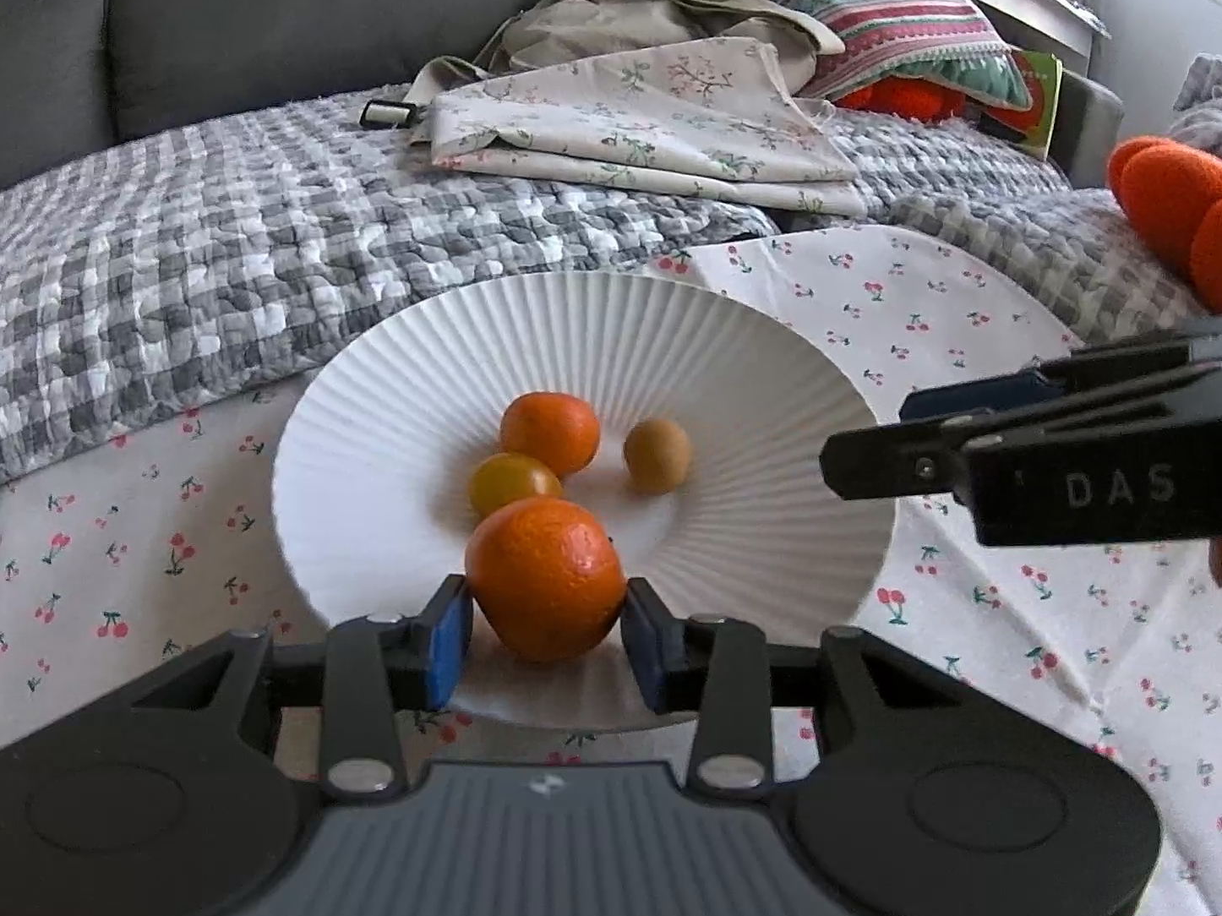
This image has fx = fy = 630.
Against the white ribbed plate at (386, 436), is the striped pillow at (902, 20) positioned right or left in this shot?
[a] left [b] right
[b]
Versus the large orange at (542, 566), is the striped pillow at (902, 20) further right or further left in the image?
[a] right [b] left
[a]
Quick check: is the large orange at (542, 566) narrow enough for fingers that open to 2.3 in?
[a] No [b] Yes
[b]
